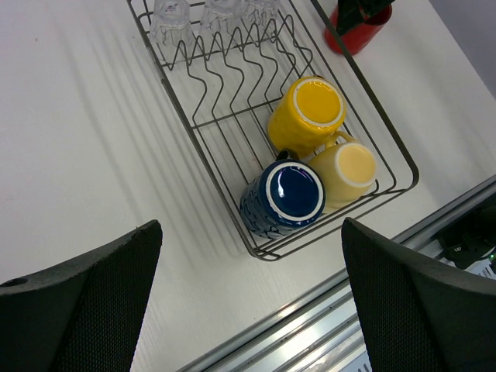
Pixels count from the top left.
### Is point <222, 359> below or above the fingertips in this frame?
below

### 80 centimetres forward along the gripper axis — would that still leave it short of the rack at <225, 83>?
nope

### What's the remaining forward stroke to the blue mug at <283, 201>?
12.3 centimetres

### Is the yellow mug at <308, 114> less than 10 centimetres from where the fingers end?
nope

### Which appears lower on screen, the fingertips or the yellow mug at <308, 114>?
the fingertips

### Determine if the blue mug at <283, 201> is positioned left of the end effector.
nope

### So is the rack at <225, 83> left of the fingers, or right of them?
left

